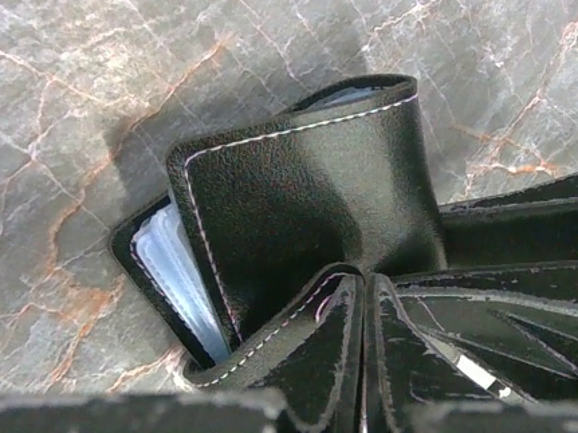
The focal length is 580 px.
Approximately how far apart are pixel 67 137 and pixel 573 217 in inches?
4.70

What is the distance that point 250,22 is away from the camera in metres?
0.142

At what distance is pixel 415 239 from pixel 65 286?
86 mm

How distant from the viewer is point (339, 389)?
0.079m

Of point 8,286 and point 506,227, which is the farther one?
point 506,227

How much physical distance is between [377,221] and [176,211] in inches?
1.94

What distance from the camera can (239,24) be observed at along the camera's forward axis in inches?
5.54

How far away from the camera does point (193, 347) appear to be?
0.491 ft

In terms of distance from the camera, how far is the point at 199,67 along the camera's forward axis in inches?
5.45

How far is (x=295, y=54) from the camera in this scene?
150 millimetres

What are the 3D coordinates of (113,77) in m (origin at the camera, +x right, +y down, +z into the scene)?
(-0.037, -0.030, 0.129)

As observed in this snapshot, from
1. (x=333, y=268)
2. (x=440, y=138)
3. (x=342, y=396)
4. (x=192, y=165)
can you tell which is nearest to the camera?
(x=342, y=396)

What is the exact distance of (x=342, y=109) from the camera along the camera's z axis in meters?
0.131

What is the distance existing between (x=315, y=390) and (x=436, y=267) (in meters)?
0.094

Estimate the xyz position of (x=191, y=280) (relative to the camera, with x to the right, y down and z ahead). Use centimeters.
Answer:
(-2.3, 1.5, 14.4)

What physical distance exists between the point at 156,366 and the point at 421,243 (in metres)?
0.076

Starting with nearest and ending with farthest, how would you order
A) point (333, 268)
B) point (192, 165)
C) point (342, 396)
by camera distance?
1. point (342, 396)
2. point (192, 165)
3. point (333, 268)

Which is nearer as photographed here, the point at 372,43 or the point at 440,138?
the point at 372,43

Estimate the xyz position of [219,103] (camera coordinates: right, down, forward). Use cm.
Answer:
(-1.6, -2.7, 14.3)

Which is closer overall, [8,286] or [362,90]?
[8,286]

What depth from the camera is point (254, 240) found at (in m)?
0.134

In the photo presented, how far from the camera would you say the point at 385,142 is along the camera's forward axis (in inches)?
5.43
